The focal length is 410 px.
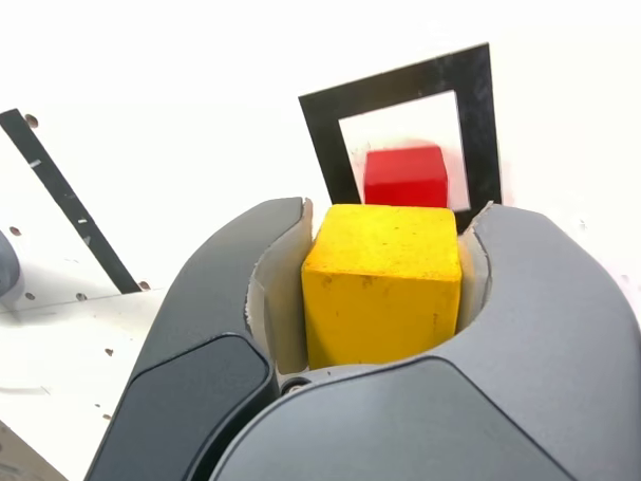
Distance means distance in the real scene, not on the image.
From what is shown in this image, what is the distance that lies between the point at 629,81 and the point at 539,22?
5.3 cm

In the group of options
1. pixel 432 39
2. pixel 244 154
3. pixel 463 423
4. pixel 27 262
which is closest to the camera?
pixel 463 423

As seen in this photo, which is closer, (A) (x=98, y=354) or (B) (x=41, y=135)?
(B) (x=41, y=135)

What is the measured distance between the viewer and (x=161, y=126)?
0.792 feet

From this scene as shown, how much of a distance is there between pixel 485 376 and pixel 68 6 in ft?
0.852

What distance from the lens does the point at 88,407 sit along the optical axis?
17.18 inches

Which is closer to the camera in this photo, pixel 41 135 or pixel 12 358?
pixel 41 135

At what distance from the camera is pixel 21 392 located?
437 mm

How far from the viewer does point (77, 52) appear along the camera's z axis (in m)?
0.224

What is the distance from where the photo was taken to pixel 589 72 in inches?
7.76

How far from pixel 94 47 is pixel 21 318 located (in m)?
0.270

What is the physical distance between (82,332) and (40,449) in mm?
278

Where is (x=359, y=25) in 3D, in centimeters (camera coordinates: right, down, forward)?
(1.9, -10.4, 19.9)

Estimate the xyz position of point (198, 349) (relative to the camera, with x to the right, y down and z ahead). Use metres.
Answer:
(-0.022, 0.019, 0.073)

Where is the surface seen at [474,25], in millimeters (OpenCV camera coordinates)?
(72, -100, 193)

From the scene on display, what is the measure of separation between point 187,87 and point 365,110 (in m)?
0.099

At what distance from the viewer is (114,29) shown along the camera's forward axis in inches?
8.44

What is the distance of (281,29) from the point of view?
20.4 cm

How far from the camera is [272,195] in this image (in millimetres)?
257

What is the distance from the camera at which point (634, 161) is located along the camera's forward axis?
21.7cm

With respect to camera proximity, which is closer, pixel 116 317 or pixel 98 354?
pixel 116 317

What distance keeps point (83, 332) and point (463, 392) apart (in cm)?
38.8

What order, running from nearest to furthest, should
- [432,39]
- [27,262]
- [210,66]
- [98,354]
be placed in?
1. [432,39]
2. [210,66]
3. [27,262]
4. [98,354]
